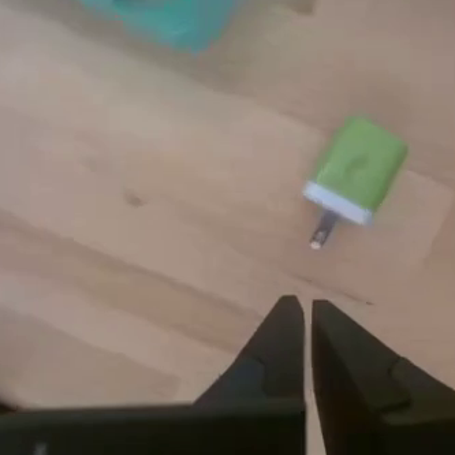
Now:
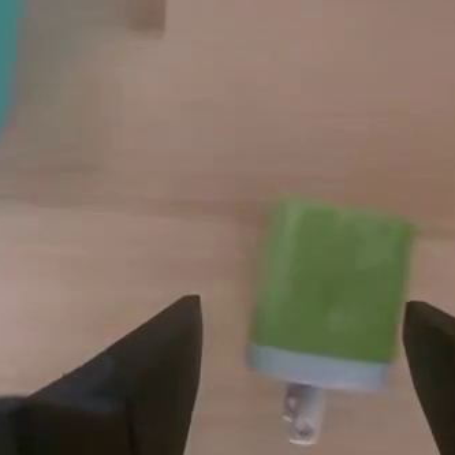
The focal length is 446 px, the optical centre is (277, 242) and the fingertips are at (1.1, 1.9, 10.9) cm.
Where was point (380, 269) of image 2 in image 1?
[383, 161]
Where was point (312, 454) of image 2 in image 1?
[316, 267]
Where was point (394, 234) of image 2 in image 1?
[396, 148]
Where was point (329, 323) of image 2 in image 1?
[350, 179]
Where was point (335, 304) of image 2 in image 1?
[358, 170]
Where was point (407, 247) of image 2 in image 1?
[401, 159]
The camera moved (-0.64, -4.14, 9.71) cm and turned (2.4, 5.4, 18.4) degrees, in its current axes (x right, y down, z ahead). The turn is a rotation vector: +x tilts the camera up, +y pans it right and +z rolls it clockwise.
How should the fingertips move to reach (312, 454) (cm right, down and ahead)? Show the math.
Same point in image 1: (316, 267)
Lens distortion: small
Corrected for the turn = (316, 267) rotated by (-2.4, -5.4, -18.4) degrees = (283, 278)
Disparity in y = 278 − 454 = -176 px
Pixels from centre = 278 − 242 = 36 px
Depth = (focal length × move down − pixels from centre × move ahead) / disparity = (446 × (-4.14) − 36 × 9.71) / (-176) = (-1846.44 − 349.56) / (-176) = -2196 / (-176) = 12.5 cm
Right of the camera = (x − centre x) × depth / focal length = (312 − 277) × 12.5 / 446 = 1.0 cm
Down from the camera = (y − centre y) × depth / focal length = (454 − 242) × 12.5 / 446 = 5.9 cm
From the fingertips = (right, down, depth) − fingertips = (1.0, 5.9, 12.5) − (1.1, 1.9, 10.9) = (-0.1, 4.0, 1.6) cm
Between the fingers? no
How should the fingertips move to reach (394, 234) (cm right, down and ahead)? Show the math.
Same point in image 1: (396, 148)
Lens distortion: small
Corrected for the turn = (396, 148) rotated by (-2.4, -5.4, -18.4) degrees = (320, 143)
Disparity in y = 143 − 234 = -91 px
Pixels from centre = 143 − 242 = -99 px
Depth = (focal length × move down − pixels from centre × move ahead) / disparity = (446 × (-4.14) − (-99) × 9.71) / (-91) = (-1846.44 − (-961.29)) / (-91) = -885.15 / (-91) = 9.7 cm
Right of the camera = (x − centre x) × depth / focal length = (394 − 277) × 9.7 / 446 = 2.5 cm
Down from the camera = (y − centre y) × depth / focal length = (234 − 242) × 9.7 / 446 = -0.2 cm
From the fingertips = (right, down, depth) − fingertips = (2.5, -0.2, 9.7) − (1.1, 1.9, 10.9) = (1.4, -2.1, -1.2) cm
Between the fingers? no
